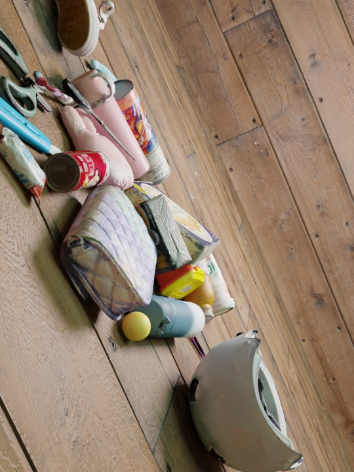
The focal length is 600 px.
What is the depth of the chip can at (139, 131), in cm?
116.4
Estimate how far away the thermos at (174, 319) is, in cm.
95.8
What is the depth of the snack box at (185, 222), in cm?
108.7
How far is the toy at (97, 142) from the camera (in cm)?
96.6
